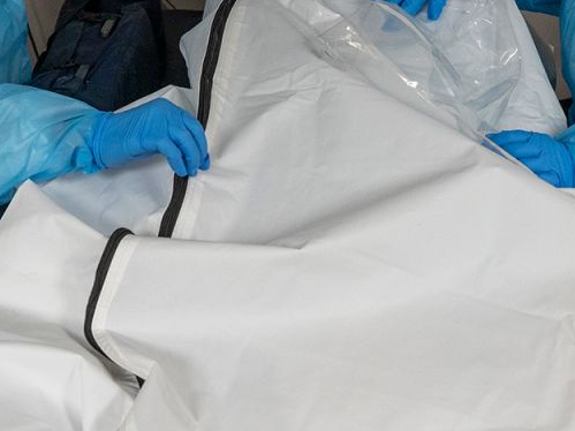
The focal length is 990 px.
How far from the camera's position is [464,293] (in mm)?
894

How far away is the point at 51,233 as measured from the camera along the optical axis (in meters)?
0.99

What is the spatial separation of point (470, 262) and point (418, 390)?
0.13 meters

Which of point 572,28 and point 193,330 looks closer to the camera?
point 193,330

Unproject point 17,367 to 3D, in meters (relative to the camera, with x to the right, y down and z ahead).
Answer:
(-0.24, 0.13, 0.88)

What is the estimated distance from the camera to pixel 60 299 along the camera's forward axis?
956 millimetres

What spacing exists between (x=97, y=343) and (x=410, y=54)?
62 cm

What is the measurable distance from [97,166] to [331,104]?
0.29 meters

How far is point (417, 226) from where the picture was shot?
92 cm

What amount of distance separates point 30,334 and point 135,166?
1.00 ft

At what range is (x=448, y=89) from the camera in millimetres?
1250

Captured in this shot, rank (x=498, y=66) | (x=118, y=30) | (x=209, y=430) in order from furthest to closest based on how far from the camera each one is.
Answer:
(x=118, y=30), (x=498, y=66), (x=209, y=430)

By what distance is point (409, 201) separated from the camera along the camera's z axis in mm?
940

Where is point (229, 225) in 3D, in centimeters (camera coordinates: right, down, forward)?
(-6, 1, 102)

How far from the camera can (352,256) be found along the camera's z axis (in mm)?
903

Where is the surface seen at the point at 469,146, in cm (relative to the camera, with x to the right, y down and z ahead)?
(18, -7, 99)

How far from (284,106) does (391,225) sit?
0.24 meters

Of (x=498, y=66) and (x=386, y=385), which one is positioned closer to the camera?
(x=386, y=385)

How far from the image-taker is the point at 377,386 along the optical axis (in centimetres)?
85

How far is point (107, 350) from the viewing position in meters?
0.87

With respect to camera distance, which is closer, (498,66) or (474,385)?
(474,385)

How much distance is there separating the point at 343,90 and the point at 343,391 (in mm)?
370

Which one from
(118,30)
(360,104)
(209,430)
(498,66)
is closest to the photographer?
(209,430)
